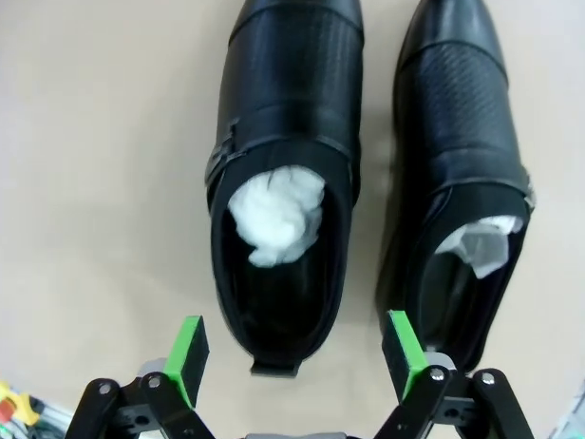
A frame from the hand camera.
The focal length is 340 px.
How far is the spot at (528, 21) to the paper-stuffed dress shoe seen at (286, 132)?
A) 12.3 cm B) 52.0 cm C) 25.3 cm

C)

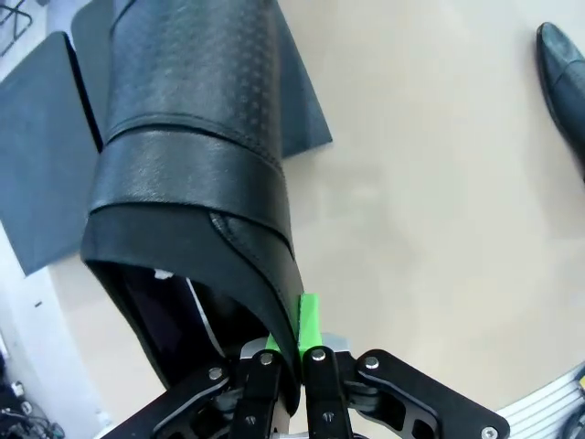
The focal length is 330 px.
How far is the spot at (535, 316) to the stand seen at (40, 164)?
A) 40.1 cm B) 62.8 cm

B)

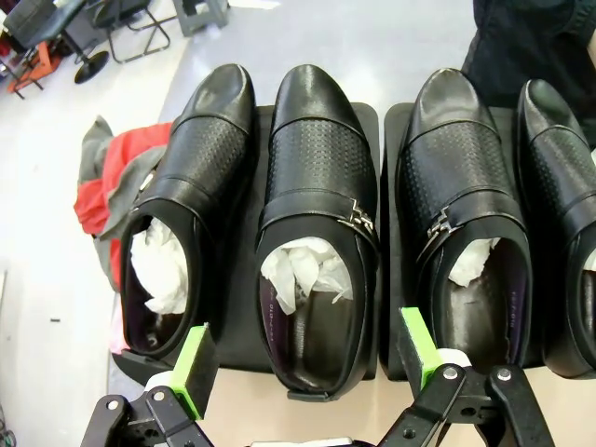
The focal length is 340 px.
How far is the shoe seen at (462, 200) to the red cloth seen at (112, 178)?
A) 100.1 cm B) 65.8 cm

B)

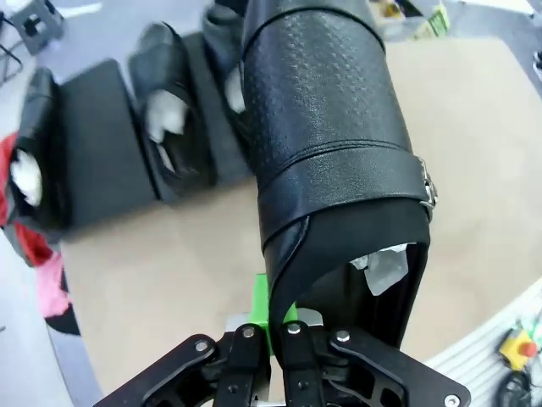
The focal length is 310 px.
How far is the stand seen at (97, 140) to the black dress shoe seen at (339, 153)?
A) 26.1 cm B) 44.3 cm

B)

